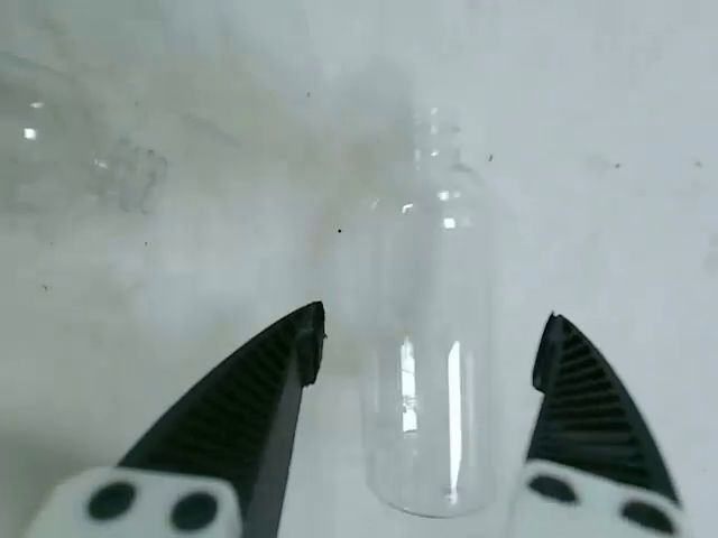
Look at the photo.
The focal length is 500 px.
Q: From the camera, how far is point (156, 351)? Reply in plain English.
A: The estimated depth of point (156, 351) from the camera is 19 centimetres.
Q: Tell me which of point (500, 494) and point (557, 184) is more distant from the lens. Reply in plain English.
A: Comparing point (557, 184) and point (500, 494), the more distant object is point (500, 494).
Q: Which is the more distant of point (286, 107) and point (608, 346)? Reply in plain English.
A: From the camera's viewpoint, the farther of point (286, 107) and point (608, 346) is point (608, 346).
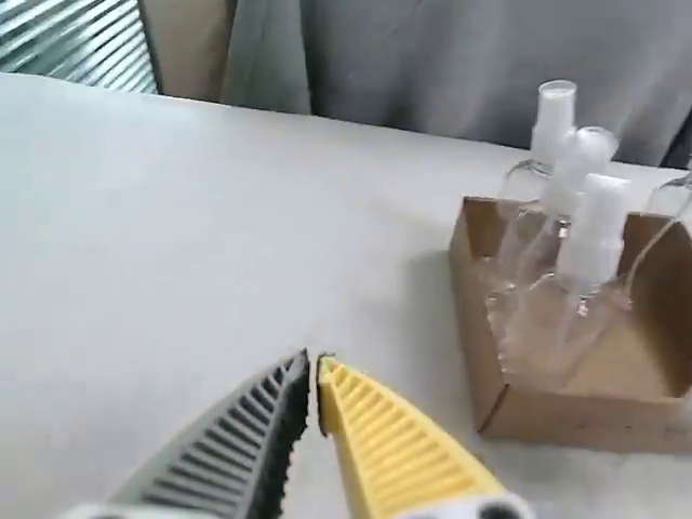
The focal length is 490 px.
Q: From the camera, how far is point (305, 157)? Reply in plain English.
A: The estimated depth of point (305, 157) from the camera is 45 centimetres.
Q: Tell me which of point (373, 25) and point (80, 236) is more distant from the lens. Reply in plain English.
A: Comparing point (80, 236) and point (373, 25), the more distant object is point (373, 25).
Q: Which is the more distant of point (540, 396) and point (211, 129)? Reply in plain English.
A: From the camera's viewpoint, the farther of point (540, 396) and point (211, 129) is point (211, 129).
